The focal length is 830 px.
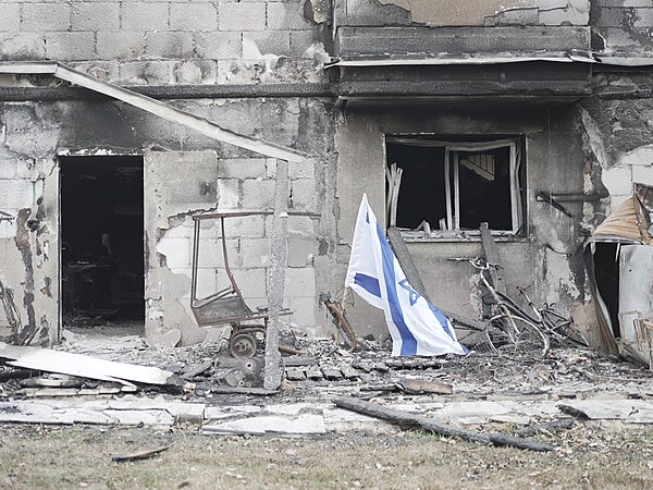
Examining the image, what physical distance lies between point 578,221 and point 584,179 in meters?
0.52

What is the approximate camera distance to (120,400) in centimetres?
695

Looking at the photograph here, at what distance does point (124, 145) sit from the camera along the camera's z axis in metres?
9.65

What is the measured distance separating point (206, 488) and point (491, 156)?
7.31 meters

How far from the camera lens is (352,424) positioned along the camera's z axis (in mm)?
6195

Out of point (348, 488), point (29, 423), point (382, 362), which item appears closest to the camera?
point (348, 488)

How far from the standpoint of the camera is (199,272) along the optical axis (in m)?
9.62

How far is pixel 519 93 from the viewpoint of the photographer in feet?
30.9

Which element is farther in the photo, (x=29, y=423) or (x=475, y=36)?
(x=475, y=36)

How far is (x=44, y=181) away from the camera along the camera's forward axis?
31.6ft

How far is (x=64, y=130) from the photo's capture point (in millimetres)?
9611

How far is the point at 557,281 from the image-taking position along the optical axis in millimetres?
10079

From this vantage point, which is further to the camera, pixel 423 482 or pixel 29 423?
pixel 29 423

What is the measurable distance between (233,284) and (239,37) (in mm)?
3192

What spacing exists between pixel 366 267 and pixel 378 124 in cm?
196

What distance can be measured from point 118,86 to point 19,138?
1476 millimetres

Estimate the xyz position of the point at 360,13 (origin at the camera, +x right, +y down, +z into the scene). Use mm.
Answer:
(390, -2644, 9458)

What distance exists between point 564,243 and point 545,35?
2.46 m

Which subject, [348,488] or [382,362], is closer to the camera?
[348,488]

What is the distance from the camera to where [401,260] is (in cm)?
980

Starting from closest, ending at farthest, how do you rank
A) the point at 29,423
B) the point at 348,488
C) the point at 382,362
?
the point at 348,488
the point at 29,423
the point at 382,362

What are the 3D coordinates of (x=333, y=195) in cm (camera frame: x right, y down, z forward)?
(8, -59, 988)

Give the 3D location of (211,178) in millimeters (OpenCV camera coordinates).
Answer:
(-1356, -790, 9699)
